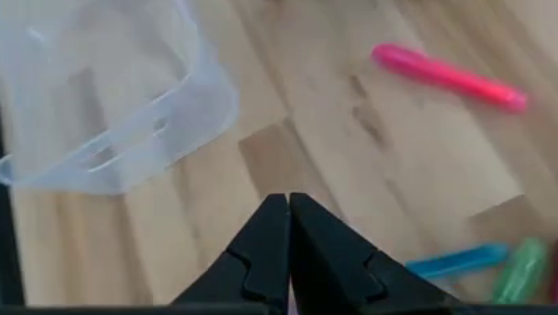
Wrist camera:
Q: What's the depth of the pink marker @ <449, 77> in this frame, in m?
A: 0.260 m from the camera.
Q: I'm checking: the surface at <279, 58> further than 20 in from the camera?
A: no
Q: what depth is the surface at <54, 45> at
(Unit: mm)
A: Its depth is about 363 mm.
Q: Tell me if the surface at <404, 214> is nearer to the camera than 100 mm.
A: no
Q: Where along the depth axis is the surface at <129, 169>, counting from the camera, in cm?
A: Approximately 27.7 cm.
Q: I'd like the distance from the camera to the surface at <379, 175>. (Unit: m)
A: I'd say 0.265 m.
